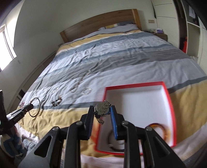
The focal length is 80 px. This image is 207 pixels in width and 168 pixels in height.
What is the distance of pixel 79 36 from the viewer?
1.504m

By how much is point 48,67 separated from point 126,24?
5.083 feet

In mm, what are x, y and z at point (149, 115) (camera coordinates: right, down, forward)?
(138, 83, 195)

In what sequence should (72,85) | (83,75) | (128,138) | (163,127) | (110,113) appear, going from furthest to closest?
1. (83,75)
2. (72,85)
3. (163,127)
4. (110,113)
5. (128,138)

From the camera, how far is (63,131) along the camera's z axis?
0.063 meters

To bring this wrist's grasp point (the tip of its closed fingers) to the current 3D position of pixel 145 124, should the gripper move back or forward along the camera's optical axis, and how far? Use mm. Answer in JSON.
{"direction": "forward", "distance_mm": 54}

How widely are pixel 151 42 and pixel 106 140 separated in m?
0.777

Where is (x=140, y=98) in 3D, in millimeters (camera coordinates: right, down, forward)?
(128, 38, 240)

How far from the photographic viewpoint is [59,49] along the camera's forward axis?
4.424 feet

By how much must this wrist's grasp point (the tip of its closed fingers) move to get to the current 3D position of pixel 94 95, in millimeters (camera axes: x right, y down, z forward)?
(-33, -3, 187)

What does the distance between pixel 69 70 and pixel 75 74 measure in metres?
0.123

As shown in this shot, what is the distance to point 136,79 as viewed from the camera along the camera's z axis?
11.72 inches

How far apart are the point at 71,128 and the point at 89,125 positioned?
0.019 meters

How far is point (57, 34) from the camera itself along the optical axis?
1.473 m

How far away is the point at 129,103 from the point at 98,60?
0.394 meters

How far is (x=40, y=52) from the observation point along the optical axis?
4.368ft

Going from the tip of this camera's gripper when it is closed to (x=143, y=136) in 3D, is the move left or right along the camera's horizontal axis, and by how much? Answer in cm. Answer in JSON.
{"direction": "right", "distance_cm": 3.8}

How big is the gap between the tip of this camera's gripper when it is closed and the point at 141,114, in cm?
14.6

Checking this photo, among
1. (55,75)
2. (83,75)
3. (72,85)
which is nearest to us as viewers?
(72,85)

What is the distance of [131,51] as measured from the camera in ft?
1.615

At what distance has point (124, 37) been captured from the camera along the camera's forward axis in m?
0.824

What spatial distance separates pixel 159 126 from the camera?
156mm

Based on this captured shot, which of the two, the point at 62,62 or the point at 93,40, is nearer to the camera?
the point at 62,62

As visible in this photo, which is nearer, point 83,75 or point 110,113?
point 110,113

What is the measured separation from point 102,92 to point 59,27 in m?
2.094

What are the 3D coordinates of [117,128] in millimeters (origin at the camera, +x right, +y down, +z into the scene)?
(14, 40, 68)

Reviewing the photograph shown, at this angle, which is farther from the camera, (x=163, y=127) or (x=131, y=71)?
(x=131, y=71)
